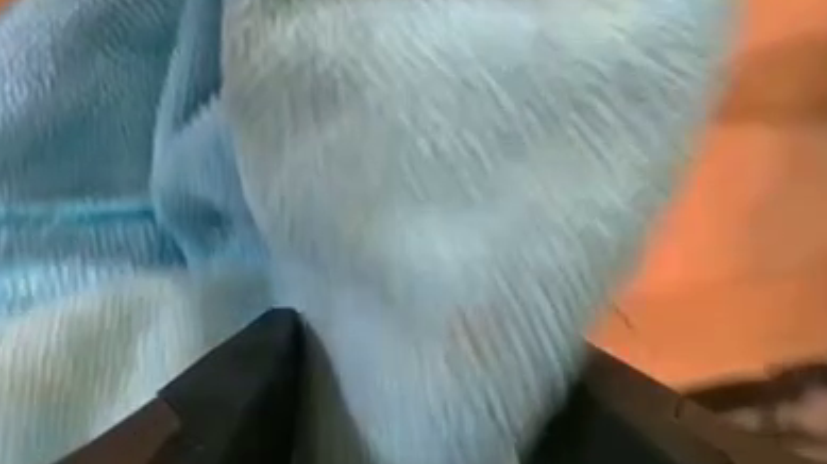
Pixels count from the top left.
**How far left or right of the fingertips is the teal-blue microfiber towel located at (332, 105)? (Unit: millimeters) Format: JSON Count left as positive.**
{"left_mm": 12}

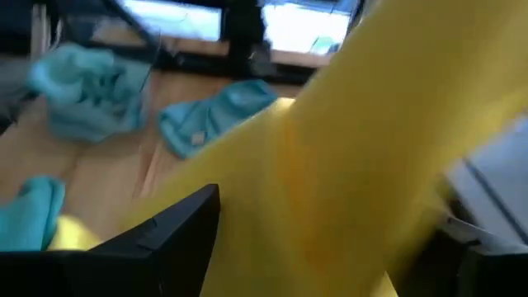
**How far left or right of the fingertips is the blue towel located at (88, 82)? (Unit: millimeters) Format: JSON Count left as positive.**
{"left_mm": 296}

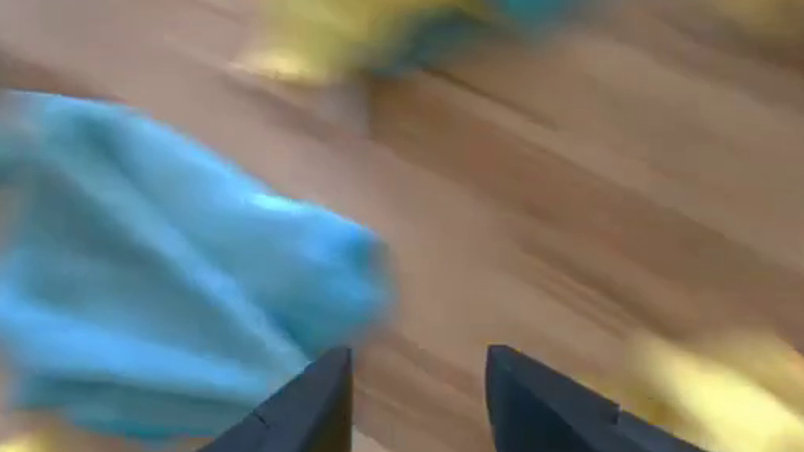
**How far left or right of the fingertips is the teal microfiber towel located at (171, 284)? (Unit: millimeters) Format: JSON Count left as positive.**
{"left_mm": 104}

